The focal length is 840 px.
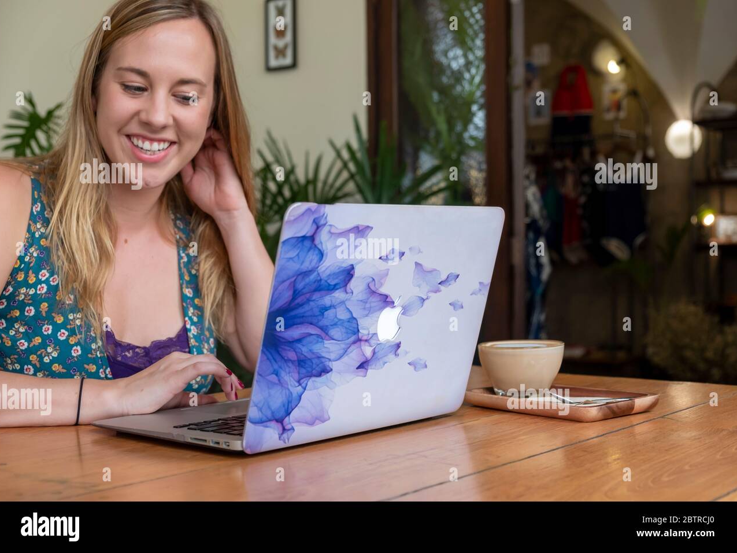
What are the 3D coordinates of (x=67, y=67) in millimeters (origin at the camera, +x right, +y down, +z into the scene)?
(-1705, -1180, 4729)

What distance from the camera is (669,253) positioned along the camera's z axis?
5.52 metres

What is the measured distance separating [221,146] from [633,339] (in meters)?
4.88

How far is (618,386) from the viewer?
135 cm

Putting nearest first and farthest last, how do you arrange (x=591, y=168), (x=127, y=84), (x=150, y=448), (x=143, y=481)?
(x=143, y=481)
(x=150, y=448)
(x=127, y=84)
(x=591, y=168)

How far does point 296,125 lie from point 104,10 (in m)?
1.35

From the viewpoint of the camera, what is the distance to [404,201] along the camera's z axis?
11.4ft

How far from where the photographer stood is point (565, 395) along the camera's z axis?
1188mm

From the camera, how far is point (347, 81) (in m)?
3.89

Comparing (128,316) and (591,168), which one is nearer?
(128,316)

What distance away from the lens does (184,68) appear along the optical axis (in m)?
1.42

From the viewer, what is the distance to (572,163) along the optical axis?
18.7 feet

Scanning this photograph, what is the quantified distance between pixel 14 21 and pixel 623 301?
14.5 feet

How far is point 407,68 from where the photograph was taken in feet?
12.5

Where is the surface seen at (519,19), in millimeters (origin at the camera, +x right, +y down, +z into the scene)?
(644, -1093, 3555)

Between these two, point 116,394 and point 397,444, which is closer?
point 397,444

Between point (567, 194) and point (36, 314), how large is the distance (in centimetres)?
470

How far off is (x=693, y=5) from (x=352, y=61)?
285cm

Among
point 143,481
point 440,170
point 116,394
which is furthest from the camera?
point 440,170

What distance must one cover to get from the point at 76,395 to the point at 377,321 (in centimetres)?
43

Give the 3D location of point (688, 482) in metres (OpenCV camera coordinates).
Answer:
(0.29, 0.19, 0.76)

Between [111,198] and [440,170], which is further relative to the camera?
[440,170]

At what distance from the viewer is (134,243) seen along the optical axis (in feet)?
5.12
